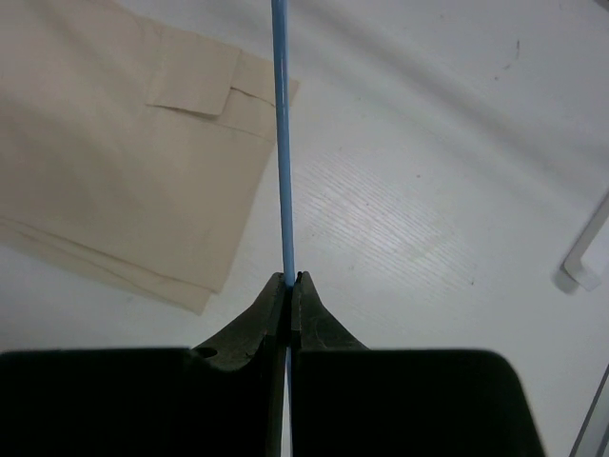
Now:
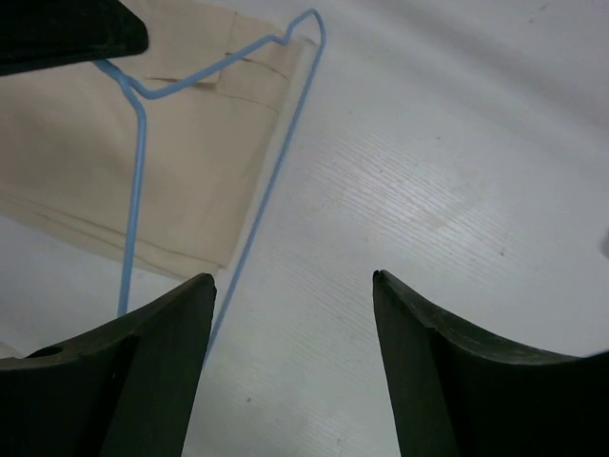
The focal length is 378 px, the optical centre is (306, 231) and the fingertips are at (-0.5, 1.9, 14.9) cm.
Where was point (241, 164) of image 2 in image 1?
[238, 193]
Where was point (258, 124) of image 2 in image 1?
[256, 155]
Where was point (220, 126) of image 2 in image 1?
[220, 155]
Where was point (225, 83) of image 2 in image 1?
[227, 115]
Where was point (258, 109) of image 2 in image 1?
[257, 142]
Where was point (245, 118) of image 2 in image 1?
[245, 149]
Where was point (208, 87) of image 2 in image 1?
[210, 118]
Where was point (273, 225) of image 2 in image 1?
[266, 252]
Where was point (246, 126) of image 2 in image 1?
[245, 157]
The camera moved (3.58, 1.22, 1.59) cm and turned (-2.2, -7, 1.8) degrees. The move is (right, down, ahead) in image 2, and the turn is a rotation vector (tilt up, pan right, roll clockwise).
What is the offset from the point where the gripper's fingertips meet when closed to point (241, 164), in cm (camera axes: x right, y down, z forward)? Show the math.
In image 1: (238, 193)
Lens distortion: small
Without the rotation = (238, 193) rotated by (2.2, 7, -1.8) degrees = (283, 180)
Disparity in x = 283 - 241 = 42 px
Pixels from centre = 283 - 306 = -23 px
Depth = (focal length × move right - pixels from centre × move ahead) / disparity = (378 × 3.58 - (-23) × 1.59) / 42 = (1353.24 - (-36.57)) / 42 = 1389.81 / 42 = 33.1 cm
Right of the camera = (x - centre x) × depth / focal length = (241 - 306) × 33.1 / 378 = -5.7 cm
Down from the camera = (y - centre y) × depth / focal length = (164 - 231) × 33.1 / 378 = -5.9 cm
From the fingertips = (right, down, depth) - fingertips = (-5.7, -5.9, 33.1) - (-0.5, 1.9, 14.9) = (-5.2, -7.8, 18.2) cm
Is that point where the fingertips would close? no
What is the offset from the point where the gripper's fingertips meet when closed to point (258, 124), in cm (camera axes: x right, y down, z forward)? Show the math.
In image 1: (256, 155)
Lens distortion: small
Without the rotation = (256, 155) rotated by (2.2, 7, -1.8) degrees = (300, 141)
Disparity in x = 300 - 258 = 42 px
Pixels from centre = 300 - 306 = -6 px
Depth = (focal length × move right - pixels from centre × move ahead) / disparity = (378 × 3.58 - (-6) × 1.59) / 42 = (1353.24 - (-9.54)) / 42 = 1362.78 / 42 = 32.4 cm
Right of the camera = (x - centre x) × depth / focal length = (258 - 306) × 32.4 / 378 = -4.1 cm
Down from the camera = (y - centre y) × depth / focal length = (124 - 231) × 32.4 / 378 = -9.2 cm
From the fingertips = (right, down, depth) - fingertips = (-4.1, -9.2, 32.4) - (-0.5, 1.9, 14.9) = (-3.6, -11.1, 17.5) cm
Is that point where the fingertips would close? no
